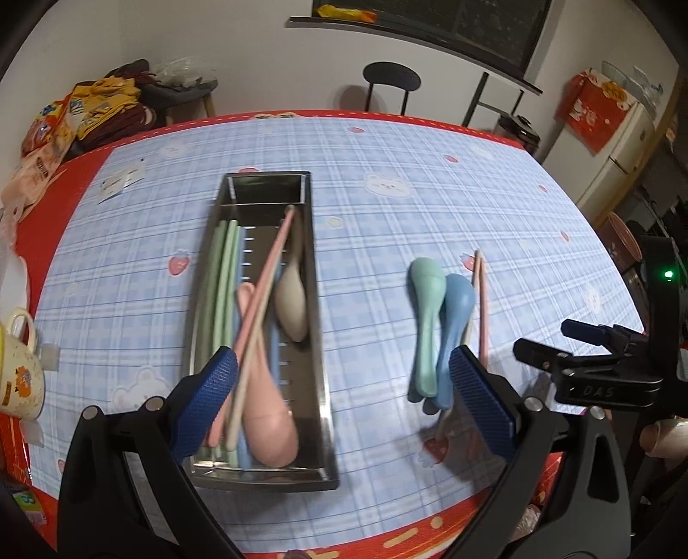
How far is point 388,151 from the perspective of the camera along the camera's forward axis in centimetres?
40.4

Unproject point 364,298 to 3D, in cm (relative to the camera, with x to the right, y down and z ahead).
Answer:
(1.9, 2.1, 24.3)

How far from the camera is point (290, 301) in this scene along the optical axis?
0.20m

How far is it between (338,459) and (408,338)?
120 millimetres

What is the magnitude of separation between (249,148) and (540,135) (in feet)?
7.00

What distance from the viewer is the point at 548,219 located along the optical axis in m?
0.40

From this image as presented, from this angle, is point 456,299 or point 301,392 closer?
point 301,392

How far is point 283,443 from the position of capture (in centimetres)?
15.0

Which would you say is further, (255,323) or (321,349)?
(255,323)

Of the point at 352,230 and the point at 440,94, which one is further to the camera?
the point at 440,94

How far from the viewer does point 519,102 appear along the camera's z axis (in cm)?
116.0

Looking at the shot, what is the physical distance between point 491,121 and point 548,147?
2.542 feet

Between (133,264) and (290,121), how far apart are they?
362 millimetres

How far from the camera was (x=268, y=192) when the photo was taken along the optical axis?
0.28m

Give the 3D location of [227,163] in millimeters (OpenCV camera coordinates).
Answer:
(-168, -161, 329)

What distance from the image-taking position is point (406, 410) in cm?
19.0

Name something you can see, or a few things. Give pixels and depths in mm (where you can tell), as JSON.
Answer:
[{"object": "black chair", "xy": [391, 81], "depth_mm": 878}, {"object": "beige chopstick", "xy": [251, 347], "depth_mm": 187}, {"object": "cream mug", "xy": [19, 365]}, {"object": "pink spoon", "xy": [269, 413], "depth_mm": 157}, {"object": "steel tray", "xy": [315, 335], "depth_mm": 175}, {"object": "beige spoon", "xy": [291, 301], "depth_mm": 196}]

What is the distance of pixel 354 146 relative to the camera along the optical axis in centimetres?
39.4
